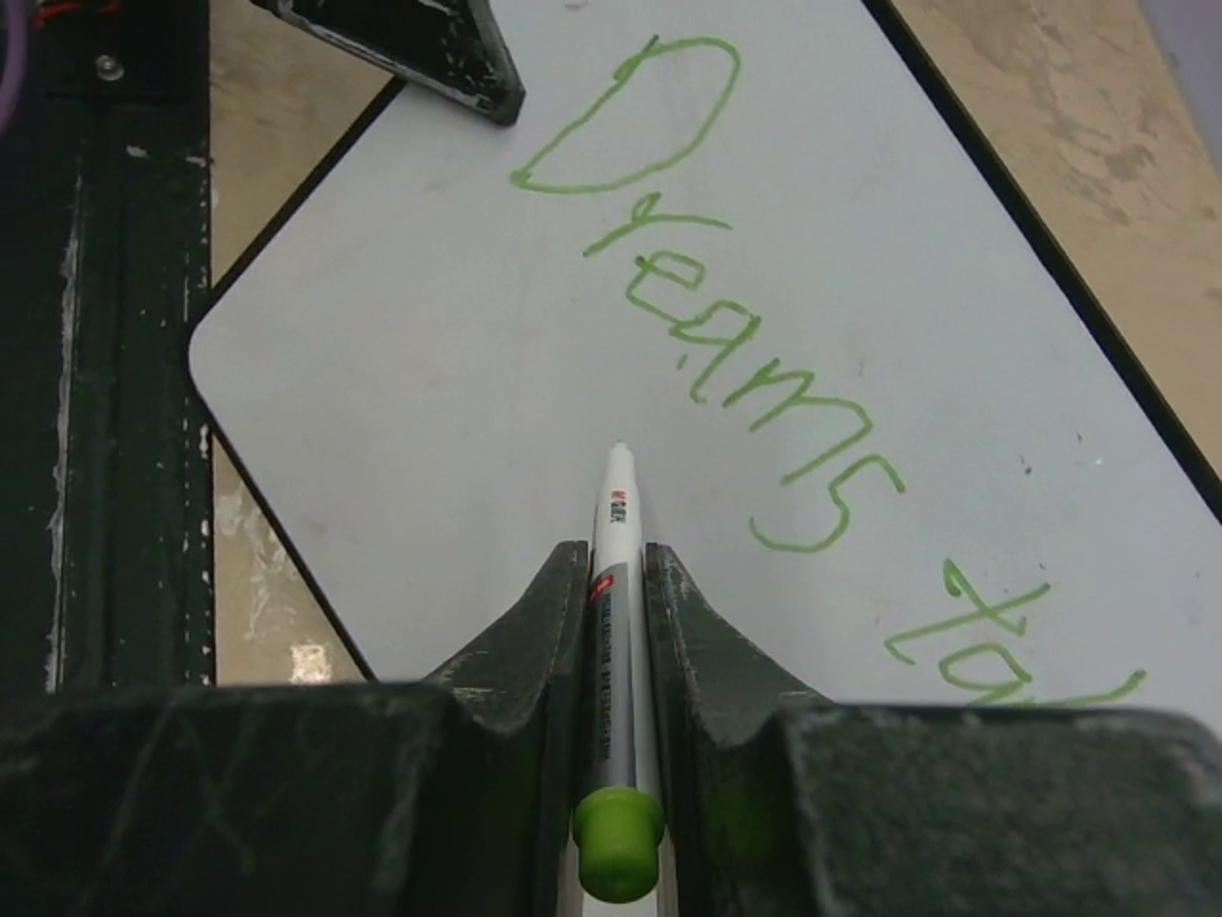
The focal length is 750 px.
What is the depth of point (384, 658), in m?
0.299
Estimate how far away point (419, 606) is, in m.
0.292
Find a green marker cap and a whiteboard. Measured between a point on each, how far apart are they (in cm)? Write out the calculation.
Green marker cap: pixel (617, 820), depth ~ 7.9 cm
Whiteboard: pixel (732, 256), depth ~ 24.5 cm
Difference across the image ~ 11.3 cm
Depth difference = 24.5 - 7.9 = 16.6 cm
Distance = sqrt(difference across the image**2 + depth difference**2) = sqrt(11.3**2 + 16.6**2) = 20.1 cm
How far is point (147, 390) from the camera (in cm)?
36.9
